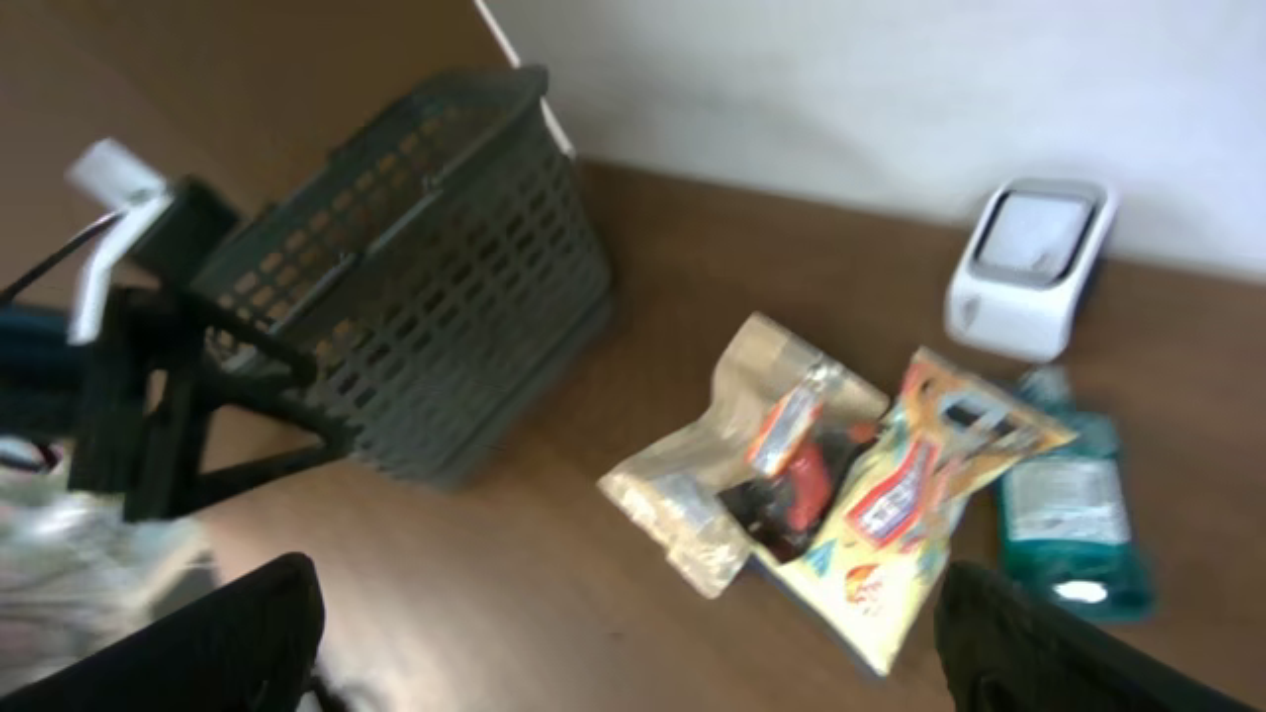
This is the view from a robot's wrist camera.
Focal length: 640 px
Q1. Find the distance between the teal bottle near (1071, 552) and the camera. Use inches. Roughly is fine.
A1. 15 in

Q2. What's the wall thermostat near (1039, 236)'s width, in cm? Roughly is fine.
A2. 9 cm

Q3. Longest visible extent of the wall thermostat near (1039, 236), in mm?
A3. 144 mm

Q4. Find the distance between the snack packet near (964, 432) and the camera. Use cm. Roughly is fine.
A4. 43 cm

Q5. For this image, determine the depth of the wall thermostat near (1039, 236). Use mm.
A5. 503 mm

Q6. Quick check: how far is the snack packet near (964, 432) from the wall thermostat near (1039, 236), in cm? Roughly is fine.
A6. 19 cm

